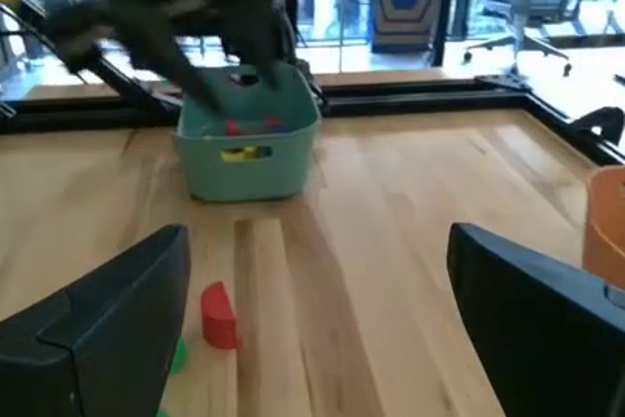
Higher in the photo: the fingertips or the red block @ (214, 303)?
The fingertips are higher in the photo.
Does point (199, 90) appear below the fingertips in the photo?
No.
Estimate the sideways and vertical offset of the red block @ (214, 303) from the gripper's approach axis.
Move the gripper 5.4 centimeters to the left and 15.8 centimeters down.
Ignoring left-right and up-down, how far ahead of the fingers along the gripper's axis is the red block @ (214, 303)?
The red block @ (214, 303) is 19.2 centimeters ahead.
